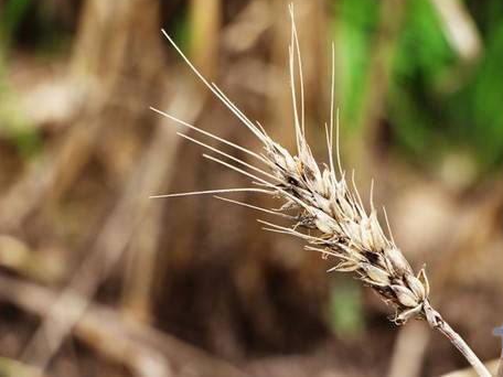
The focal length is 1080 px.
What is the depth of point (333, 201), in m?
0.355
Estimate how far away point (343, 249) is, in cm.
35.5
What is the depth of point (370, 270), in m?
0.353
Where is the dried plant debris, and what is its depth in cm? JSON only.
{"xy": [321, 202], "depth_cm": 35.4}
